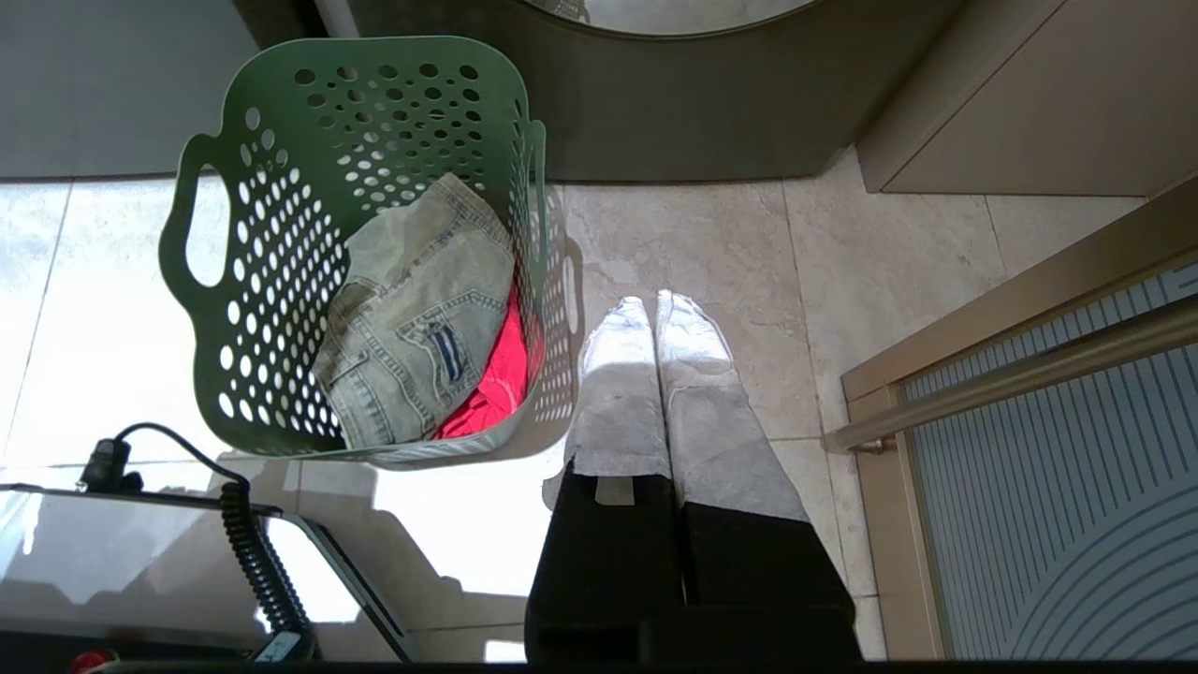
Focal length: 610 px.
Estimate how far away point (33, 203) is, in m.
0.851
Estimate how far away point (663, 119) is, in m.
0.795
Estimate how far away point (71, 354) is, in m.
0.790
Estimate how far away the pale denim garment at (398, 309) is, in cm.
71.7
